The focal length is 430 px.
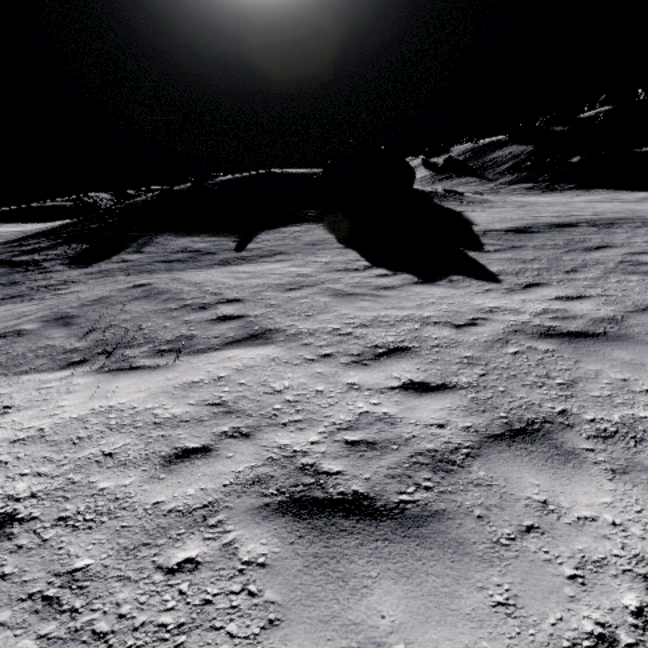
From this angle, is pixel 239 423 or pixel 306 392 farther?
pixel 306 392

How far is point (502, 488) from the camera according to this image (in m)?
2.94

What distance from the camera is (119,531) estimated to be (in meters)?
2.83

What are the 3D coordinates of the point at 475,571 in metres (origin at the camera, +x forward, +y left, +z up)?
(2.35, -0.84, -1.36)

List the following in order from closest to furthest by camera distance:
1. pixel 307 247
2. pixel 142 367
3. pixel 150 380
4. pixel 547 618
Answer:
pixel 547 618 < pixel 150 380 < pixel 142 367 < pixel 307 247

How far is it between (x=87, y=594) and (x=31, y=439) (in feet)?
6.80

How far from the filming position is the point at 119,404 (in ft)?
14.8

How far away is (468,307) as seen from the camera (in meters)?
6.98

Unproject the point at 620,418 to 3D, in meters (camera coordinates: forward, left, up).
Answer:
(3.61, -2.62, -0.82)

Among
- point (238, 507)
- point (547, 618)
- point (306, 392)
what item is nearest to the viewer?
point (547, 618)

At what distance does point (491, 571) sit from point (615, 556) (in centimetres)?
71

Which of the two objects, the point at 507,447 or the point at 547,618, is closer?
the point at 547,618

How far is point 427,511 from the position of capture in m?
2.79

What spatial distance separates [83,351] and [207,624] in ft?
19.7

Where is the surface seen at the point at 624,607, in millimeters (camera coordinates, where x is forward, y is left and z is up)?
(2063, -1492, -1398)

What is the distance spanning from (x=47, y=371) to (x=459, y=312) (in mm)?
6304

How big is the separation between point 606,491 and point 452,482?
1.02m

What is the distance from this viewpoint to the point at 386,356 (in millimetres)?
5301

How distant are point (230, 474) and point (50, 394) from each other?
323 cm

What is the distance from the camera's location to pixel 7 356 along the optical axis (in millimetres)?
7463

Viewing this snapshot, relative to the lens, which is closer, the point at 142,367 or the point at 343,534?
the point at 343,534

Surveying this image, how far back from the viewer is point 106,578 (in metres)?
2.51

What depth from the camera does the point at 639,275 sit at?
7.69 m
